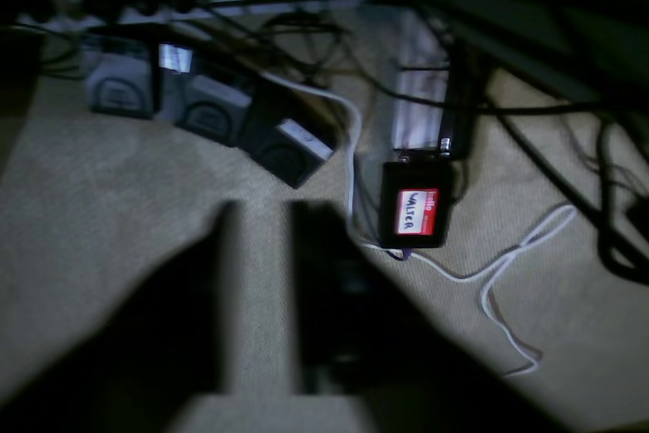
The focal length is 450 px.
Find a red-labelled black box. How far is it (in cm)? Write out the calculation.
Location: (419, 213)
Edge pixels: (415, 161), (415, 248)
Size in pixels = 248 − 161 = 87 px
Real size ≈ 12.7 cm
Depth = focal length × real size ÷ size in pixels = 450 × 12.7 ÷ 87 = 65.7 cm
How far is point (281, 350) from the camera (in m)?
0.801
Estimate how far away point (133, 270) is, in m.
0.788
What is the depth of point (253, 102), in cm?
60.3
